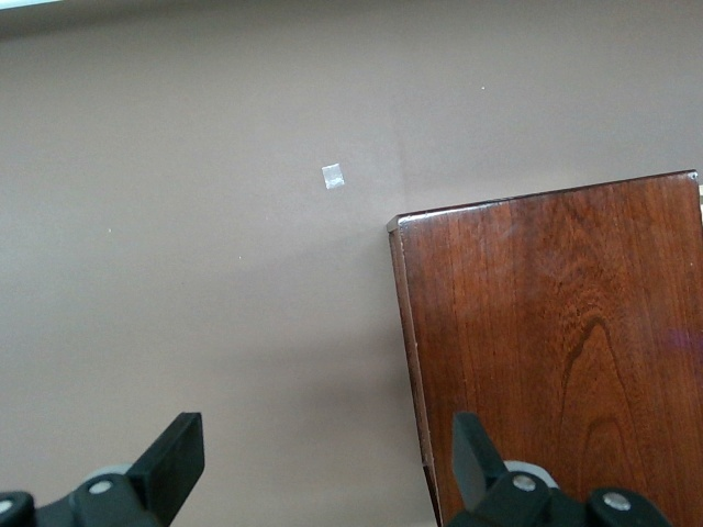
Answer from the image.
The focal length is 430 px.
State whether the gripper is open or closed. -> The gripper is open, with its two black fingers wide apart.
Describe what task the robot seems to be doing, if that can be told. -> No clear task can be told, as the gripper is empty and not visibly handling anything.
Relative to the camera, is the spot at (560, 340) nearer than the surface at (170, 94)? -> Yes.
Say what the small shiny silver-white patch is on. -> It is on the plain grey-beige surface.
